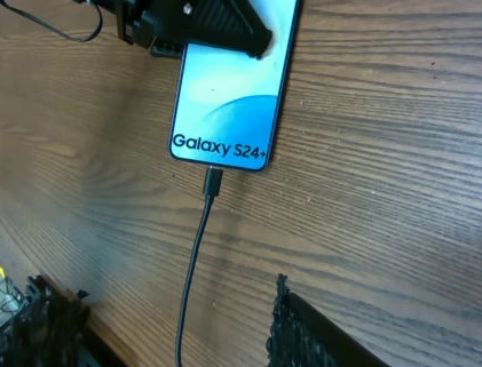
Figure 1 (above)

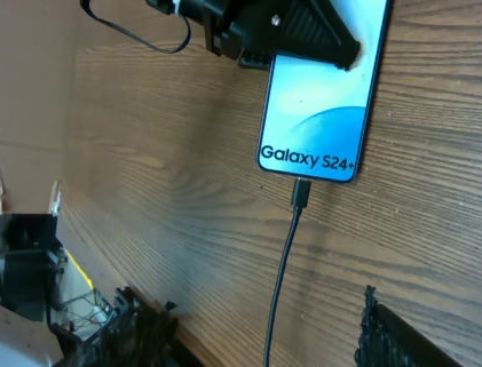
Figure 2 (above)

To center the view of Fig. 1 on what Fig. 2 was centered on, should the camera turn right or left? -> left
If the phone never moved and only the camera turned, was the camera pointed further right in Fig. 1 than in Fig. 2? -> yes
